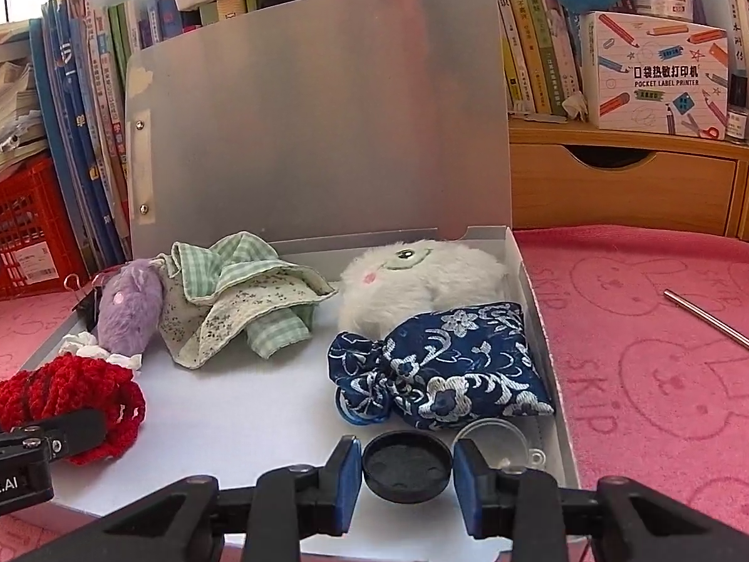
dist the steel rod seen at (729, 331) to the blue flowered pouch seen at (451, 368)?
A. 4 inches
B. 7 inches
B. 7 inches
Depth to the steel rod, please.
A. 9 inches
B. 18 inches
A. 9 inches
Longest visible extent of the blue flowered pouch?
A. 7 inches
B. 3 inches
B. 3 inches
